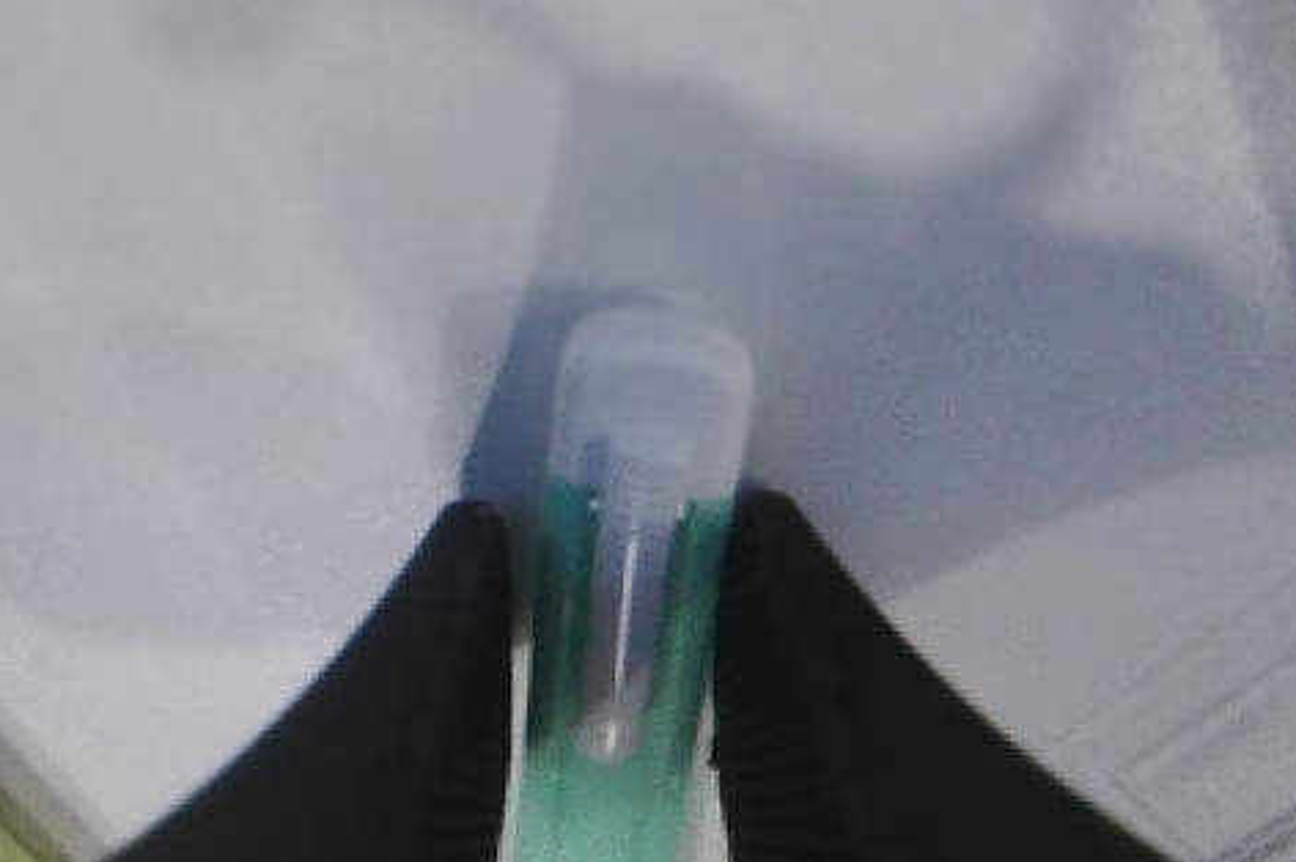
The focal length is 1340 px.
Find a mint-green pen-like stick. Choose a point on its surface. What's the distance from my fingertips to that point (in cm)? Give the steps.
Where the fingertips would meet: pixel (602, 538), depth: about 12.1 cm
Mint-green pen-like stick: pixel (654, 382), depth: about 10.7 cm
Ahead = object depth - fingertip depth = 10.7 - 12.1 = -1.4 cm
Right of the fingertips: about 0.4 cm
Down from the fingertips: about -1.5 cm
Straight-line distance = sqrt(ahead^2 + right^2 + down^2) = sqrt((-1.4)^2 + 0.4^2 + (-1.5)^2) = 2.1 cm
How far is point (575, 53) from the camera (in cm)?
10.6
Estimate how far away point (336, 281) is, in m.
0.116
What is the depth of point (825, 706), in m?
0.082
